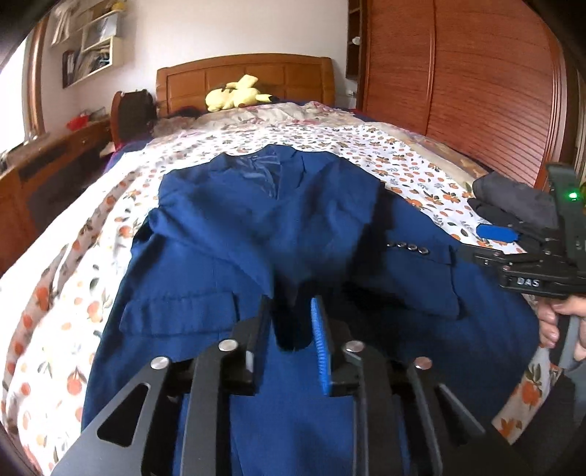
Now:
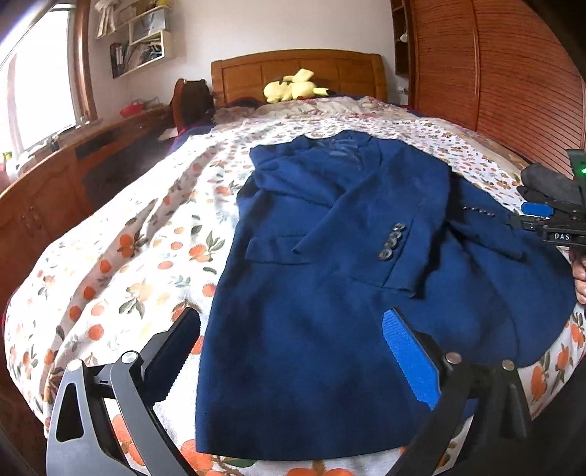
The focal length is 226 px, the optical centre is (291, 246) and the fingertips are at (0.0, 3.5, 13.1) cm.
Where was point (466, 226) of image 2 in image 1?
[380, 280]
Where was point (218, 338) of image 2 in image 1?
[90, 417]
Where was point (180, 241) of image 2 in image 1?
[80, 296]
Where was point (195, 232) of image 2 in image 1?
[93, 286]
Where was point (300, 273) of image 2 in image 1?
[166, 349]
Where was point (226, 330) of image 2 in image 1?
[95, 410]
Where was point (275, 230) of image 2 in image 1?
[154, 290]
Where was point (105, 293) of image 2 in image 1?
[28, 350]
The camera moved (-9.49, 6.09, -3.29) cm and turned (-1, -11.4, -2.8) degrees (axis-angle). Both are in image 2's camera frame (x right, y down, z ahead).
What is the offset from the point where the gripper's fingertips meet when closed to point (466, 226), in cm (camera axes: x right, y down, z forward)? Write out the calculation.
Same point in image 1: (380, 280)
Lens distortion: too large to triangulate
Estimated depth ≈ 21.2 cm
Right of the camera ≈ 21.0 cm
Down from the camera ≈ -2.4 cm
Offset = (right, down, depth) − fingertips = (21.0, -2.4, 21.2) − (0.0, 3.5, 13.1) = (21.0, -5.9, 8.1) cm
Between the fingers? no
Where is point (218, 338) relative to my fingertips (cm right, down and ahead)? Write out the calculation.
Same point in image 1: (90, 417)
Lens distortion: too large to triangulate
Estimated depth ≈ 14.8 cm
Right of the camera ≈ -5.4 cm
Down from the camera ≈ 6.7 cm
Offset = (right, down, depth) − fingertips = (-5.4, 6.7, 14.8) − (0.0, 3.5, 13.1) = (-5.4, 3.2, 1.7) cm
Between the fingers? no
